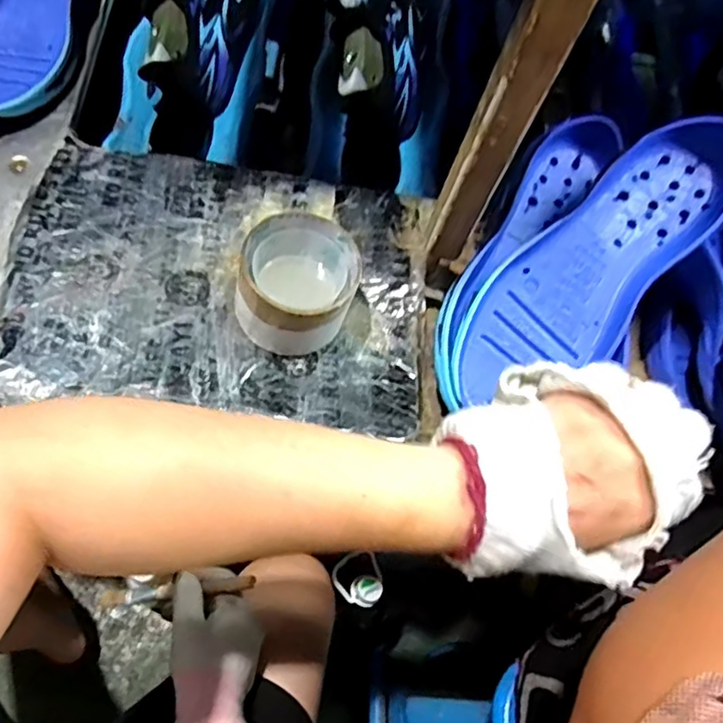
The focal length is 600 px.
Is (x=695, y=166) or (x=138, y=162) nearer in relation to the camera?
(x=695, y=166)

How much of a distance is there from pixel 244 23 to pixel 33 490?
575 mm

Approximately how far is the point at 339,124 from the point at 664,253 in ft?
1.10

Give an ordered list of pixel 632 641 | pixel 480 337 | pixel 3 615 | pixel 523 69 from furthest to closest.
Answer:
1. pixel 480 337
2. pixel 523 69
3. pixel 632 641
4. pixel 3 615

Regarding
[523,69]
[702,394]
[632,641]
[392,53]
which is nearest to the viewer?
[632,641]

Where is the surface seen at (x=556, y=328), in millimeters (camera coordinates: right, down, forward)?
(119, -17, 403)

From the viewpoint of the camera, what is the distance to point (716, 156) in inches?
16.13

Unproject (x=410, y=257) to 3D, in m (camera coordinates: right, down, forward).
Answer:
(0.033, -0.073, 0.467)

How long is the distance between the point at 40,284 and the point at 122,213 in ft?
0.28

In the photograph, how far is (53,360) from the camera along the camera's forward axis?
1.255 ft

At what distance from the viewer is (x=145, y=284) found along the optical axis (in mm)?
429

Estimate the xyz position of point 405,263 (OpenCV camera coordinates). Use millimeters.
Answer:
(29, -69, 467)

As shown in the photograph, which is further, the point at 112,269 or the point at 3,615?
the point at 112,269

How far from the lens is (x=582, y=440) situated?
291mm

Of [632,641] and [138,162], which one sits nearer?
[632,641]

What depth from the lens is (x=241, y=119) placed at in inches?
23.54

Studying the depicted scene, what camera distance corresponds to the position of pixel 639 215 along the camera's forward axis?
0.41m

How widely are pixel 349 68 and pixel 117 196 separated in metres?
0.25

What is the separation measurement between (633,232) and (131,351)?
32.9cm

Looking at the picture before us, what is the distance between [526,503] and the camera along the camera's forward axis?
0.919 ft

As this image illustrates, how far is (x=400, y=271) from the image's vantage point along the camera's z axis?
0.46 m

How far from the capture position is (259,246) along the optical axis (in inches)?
16.10

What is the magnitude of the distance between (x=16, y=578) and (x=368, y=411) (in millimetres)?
265
